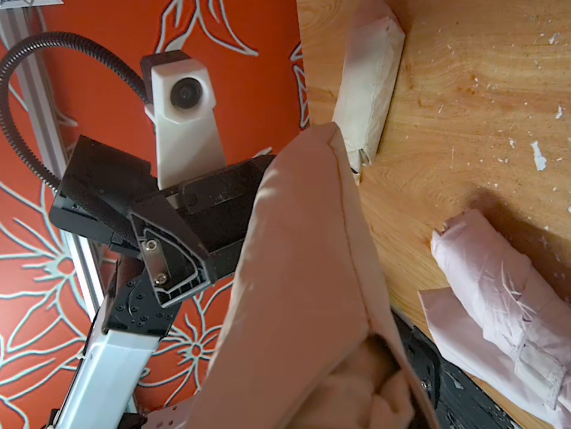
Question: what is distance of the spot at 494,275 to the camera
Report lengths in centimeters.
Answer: 28.5

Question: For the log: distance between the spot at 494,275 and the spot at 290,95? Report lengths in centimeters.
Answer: 54.6

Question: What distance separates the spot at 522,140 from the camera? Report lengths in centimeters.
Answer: 28.2

